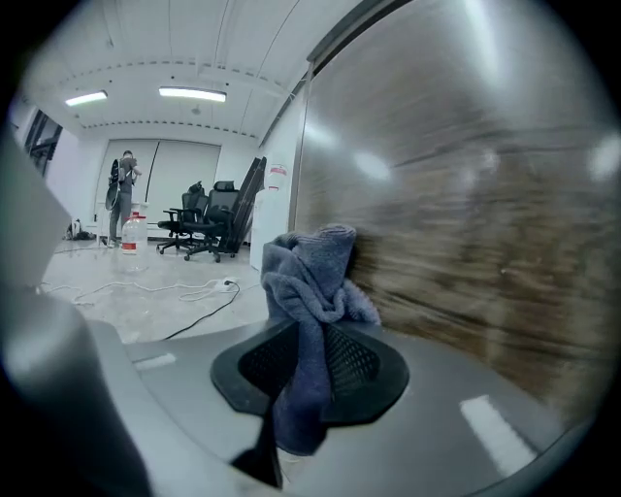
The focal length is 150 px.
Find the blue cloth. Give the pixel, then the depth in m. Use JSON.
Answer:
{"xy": [312, 267], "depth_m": 0.099}

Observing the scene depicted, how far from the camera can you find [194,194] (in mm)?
1860

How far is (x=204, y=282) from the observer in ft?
2.91

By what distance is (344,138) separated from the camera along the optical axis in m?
0.09

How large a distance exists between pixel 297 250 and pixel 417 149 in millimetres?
96

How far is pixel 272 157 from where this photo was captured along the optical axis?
1329 mm

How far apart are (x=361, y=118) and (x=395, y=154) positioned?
45 millimetres

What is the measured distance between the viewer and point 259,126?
258.1cm

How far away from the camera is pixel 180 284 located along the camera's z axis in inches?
29.73

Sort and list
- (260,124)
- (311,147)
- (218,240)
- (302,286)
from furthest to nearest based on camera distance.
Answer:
(260,124), (218,240), (311,147), (302,286)

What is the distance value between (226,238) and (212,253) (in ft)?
1.07

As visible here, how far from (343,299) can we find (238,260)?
1897 millimetres

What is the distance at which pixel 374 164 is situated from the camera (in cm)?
7.5

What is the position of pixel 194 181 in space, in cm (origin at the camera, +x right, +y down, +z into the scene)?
(-269.1, -145.6, 255.5)

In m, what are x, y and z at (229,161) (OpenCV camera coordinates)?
(-1.956, -1.937, 2.788)

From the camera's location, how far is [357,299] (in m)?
0.10

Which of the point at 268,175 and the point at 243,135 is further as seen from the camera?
the point at 243,135

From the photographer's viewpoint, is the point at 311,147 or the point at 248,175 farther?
the point at 248,175
